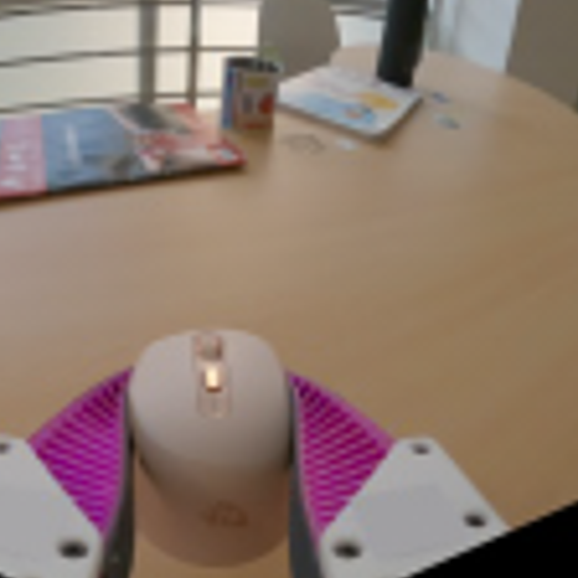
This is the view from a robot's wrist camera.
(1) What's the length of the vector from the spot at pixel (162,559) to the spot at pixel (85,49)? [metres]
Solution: 1.891 m
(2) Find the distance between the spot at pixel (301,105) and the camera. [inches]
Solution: 24.8 in
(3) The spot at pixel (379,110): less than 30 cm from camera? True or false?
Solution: false
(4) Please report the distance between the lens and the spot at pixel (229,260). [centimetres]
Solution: 36.8 cm
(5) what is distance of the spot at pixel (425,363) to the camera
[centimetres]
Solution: 32.2 cm
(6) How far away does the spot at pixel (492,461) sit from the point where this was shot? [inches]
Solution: 10.5 in
